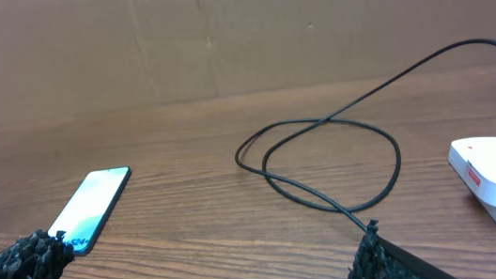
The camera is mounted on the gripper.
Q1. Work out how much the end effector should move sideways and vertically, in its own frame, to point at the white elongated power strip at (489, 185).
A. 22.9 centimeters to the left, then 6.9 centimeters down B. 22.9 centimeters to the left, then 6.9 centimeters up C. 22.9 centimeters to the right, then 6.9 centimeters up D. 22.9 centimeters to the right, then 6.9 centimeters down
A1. D. 22.9 centimeters to the right, then 6.9 centimeters down

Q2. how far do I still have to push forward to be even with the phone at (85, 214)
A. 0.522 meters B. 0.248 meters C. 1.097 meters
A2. B. 0.248 meters

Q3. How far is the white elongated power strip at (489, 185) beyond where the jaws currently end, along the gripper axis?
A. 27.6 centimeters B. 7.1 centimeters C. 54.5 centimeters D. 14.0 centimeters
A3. D. 14.0 centimeters

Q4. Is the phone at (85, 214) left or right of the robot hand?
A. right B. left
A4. B. left

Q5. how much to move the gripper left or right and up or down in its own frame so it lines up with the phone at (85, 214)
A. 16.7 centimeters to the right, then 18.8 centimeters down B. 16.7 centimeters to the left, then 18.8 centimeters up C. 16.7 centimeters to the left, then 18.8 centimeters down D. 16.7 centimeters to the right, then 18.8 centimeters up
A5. C. 16.7 centimeters to the left, then 18.8 centimeters down

